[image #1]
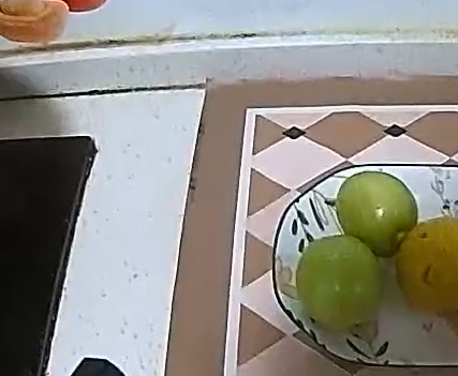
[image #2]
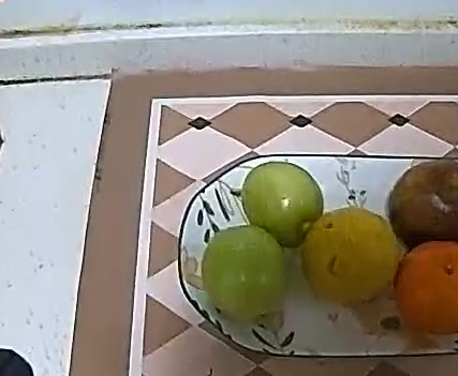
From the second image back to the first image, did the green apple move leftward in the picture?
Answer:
no
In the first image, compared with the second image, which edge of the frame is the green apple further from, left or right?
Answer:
left
